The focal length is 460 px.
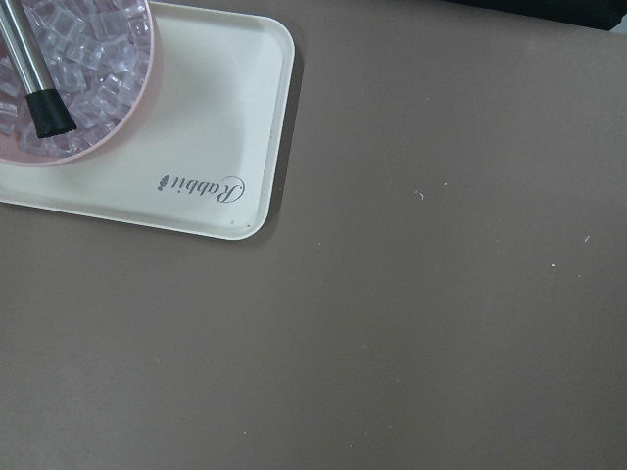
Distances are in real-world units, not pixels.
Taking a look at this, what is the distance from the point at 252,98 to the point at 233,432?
33.6cm

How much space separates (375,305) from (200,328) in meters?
0.178

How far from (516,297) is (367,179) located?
0.608ft

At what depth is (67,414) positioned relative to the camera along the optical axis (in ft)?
1.535

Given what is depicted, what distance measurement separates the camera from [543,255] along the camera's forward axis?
444mm

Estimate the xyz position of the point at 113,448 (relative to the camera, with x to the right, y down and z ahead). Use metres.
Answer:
(-0.206, 0.217, 0.466)

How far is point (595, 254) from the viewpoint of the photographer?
441mm

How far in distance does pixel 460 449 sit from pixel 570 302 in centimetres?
18.1

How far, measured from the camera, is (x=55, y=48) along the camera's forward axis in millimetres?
402

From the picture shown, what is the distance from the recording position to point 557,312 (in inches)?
17.46

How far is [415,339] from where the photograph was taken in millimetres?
450

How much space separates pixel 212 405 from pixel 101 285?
0.546ft

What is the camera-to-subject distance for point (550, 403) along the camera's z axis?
44.4 centimetres

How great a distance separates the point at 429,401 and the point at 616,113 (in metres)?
0.335

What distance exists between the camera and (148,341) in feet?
1.519

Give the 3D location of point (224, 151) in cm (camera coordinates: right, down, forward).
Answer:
(-8.9, -8.7, 45.7)

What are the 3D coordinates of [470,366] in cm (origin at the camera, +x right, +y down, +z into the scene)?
(15.4, 12.7, 44.8)

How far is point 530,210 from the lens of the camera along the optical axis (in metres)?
0.444
